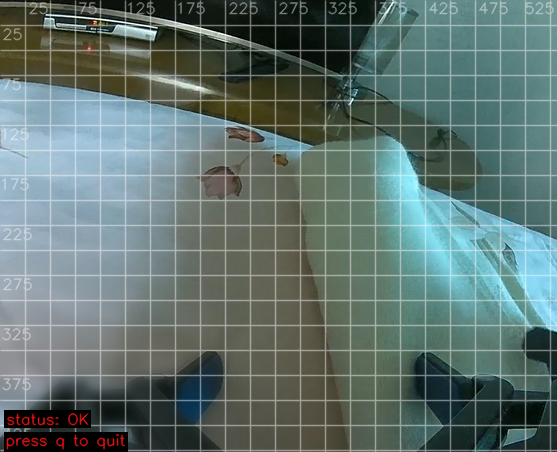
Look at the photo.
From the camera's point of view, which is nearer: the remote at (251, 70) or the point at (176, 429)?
The closer one is the point at (176, 429).
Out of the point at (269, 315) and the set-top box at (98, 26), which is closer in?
That's the point at (269, 315).
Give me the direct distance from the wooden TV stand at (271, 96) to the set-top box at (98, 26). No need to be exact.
I get 386 mm.
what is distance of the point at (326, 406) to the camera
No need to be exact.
About 146 mm.
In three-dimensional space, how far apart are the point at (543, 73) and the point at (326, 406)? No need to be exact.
Best guess: 1206 mm.
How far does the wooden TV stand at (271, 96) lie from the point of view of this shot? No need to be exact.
The wooden TV stand at (271, 96) sits about 624 mm away.
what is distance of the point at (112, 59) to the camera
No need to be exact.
Looks like 578 mm.
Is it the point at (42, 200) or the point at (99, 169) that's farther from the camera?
The point at (99, 169) is farther.
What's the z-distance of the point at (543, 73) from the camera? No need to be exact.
860 mm from the camera.
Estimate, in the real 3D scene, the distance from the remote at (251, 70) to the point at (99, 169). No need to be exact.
Approximately 537 mm.
